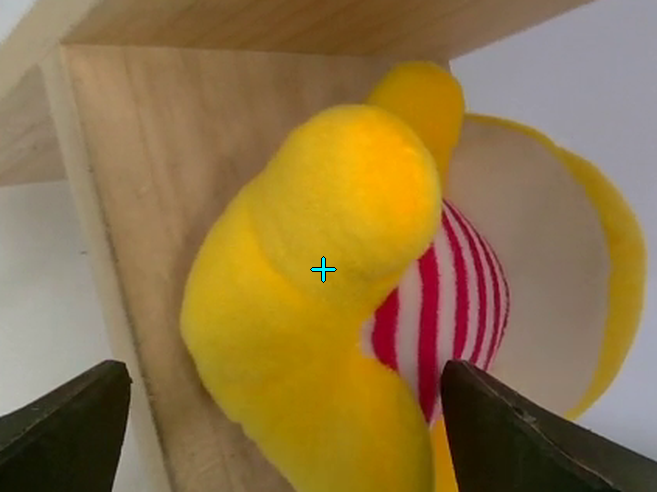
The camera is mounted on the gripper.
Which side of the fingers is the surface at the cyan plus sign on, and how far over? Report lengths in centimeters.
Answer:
Right 0.9 cm.
